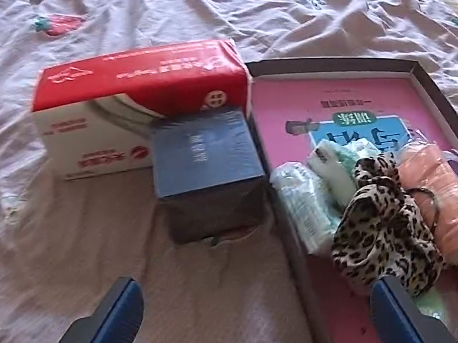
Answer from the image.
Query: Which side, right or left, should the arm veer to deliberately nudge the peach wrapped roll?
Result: right
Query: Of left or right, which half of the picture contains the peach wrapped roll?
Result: right
